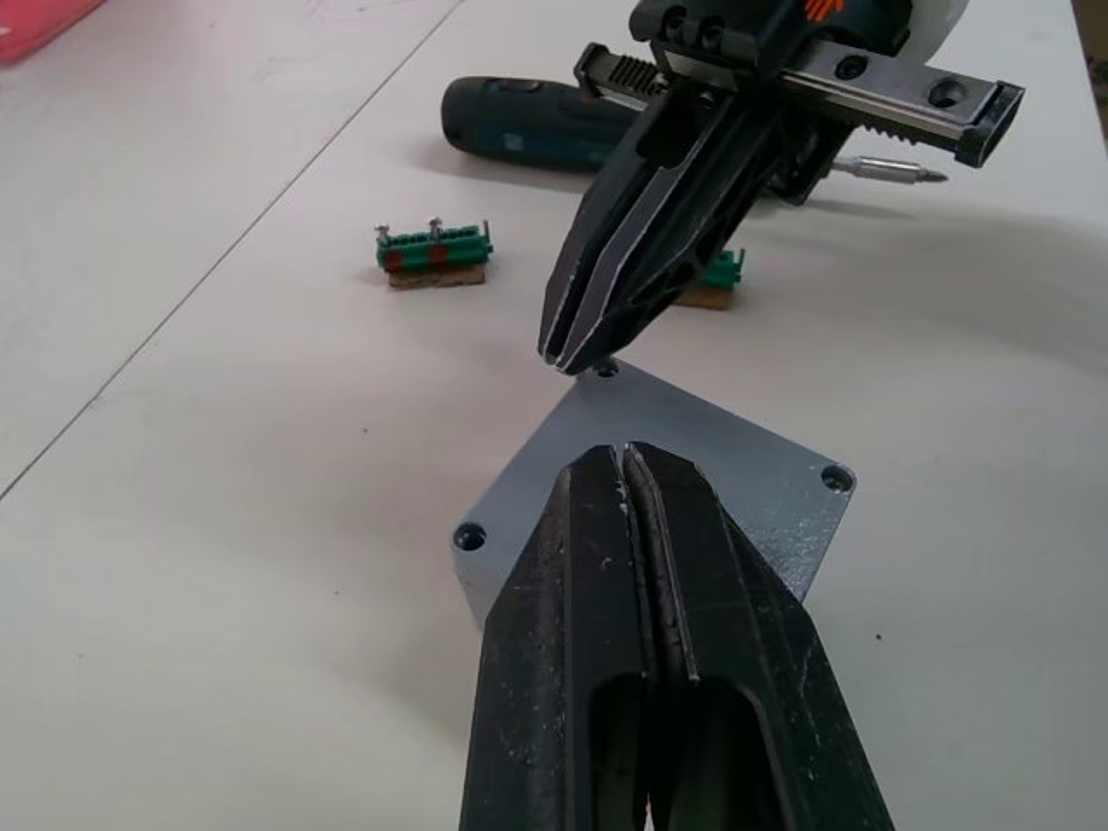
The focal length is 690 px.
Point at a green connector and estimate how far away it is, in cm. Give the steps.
Location: (444, 246)
Edges: (377, 250), (489, 239)
Apparent size = sqrt((489 - 377)^2 + (250 - 239)^2) = 113 px
Physical size: about 4.7 cm
Distance = focal length * physical size / apparent size = 690 * 4.7 / 113 = 28.7 cm
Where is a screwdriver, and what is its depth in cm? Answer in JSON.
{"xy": [528, 122], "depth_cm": 31.7}
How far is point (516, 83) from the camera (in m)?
0.320
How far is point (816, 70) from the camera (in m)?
0.143
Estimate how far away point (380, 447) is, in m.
0.249
